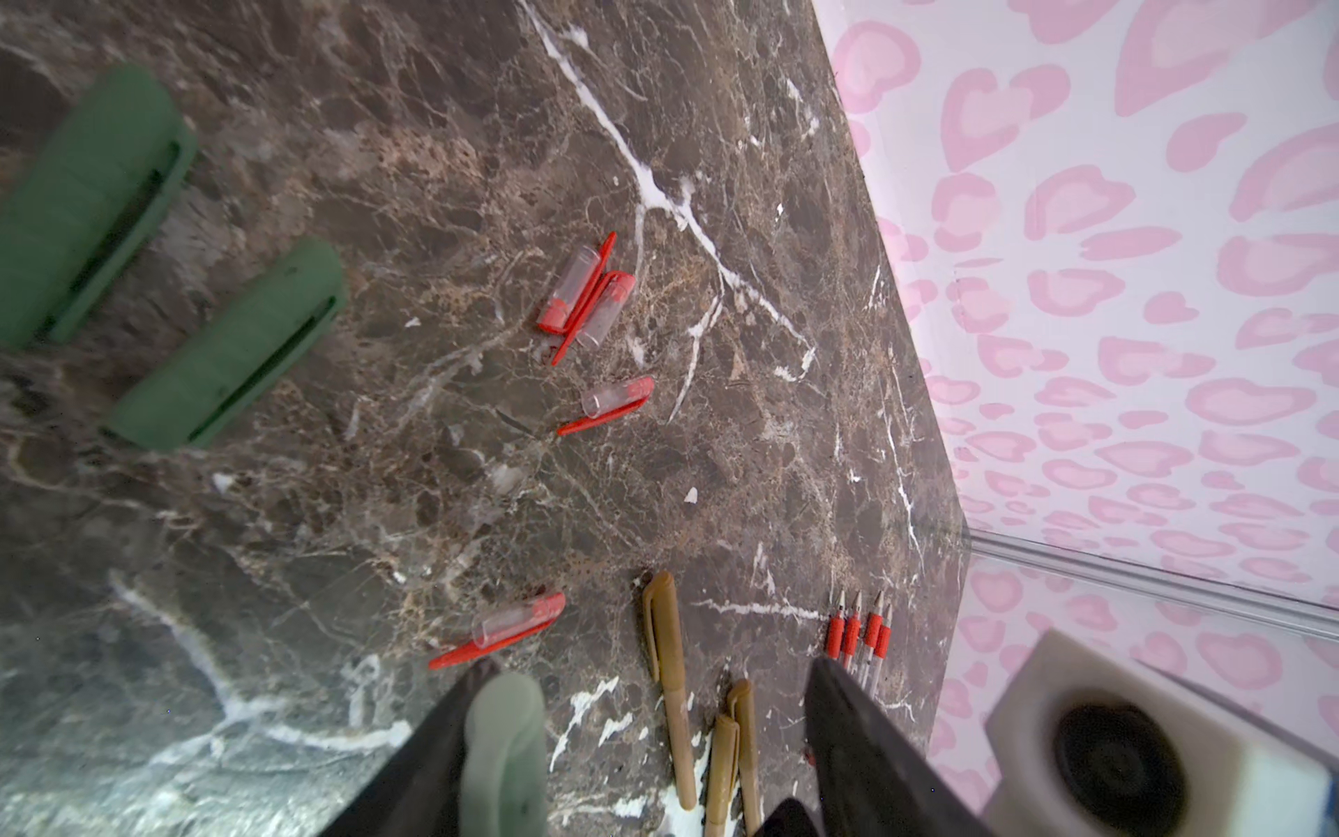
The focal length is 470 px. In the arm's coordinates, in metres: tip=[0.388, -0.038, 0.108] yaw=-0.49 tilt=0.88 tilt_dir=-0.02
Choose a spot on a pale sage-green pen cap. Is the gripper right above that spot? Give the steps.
Pale sage-green pen cap: pixel (507, 755)
Going straight down, the gripper lands at: (449, 552)
Offset right in the picture ≈ -0.030 m (measured in the arm's xy plane; from this camera angle, the point appears right of the landing spot)
Offset up in the picture ≈ 0.002 m
Picture right, in the arm's axes = (cos(yaw), sin(yaw)) = (cos(-0.49), sin(-0.49)) = (0.882, -0.471)
Picture up, in the arm's axes = (-sin(yaw), cos(yaw)) = (0.471, 0.882)
Move = offset right × picture right + offset up × picture up = -0.030 × (0.882, -0.471) + 0.002 × (0.471, 0.882) = (-0.026, 0.016) m
Target = tip + move = (0.388, -0.038) + (-0.026, 0.016) = (0.362, -0.022) m
Length of the move = √((-0.026)² + 0.016²) = 0.031 m
Lined up (within 0.02 m)? 0.031 ≥ 0.02, so no
